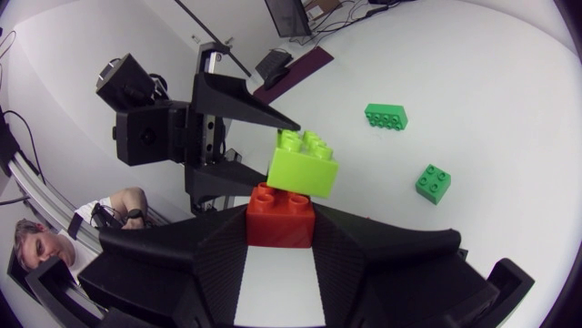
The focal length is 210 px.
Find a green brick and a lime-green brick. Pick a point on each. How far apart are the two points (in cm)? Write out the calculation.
Green brick: at (433, 182), depth ≈ 17.2 cm
Lime-green brick: at (304, 168), depth ≈ 9.4 cm
Offset in the image plane ≈ 14.8 cm
Depth offset = 17.2 - 9.4 = 7.8 cm
Total distance = √(offset in the image plane² + depth offset²) = √(14.8² + 7.8²) = 16.7 cm
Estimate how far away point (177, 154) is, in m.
0.165
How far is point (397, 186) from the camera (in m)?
0.223
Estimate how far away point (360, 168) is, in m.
0.280
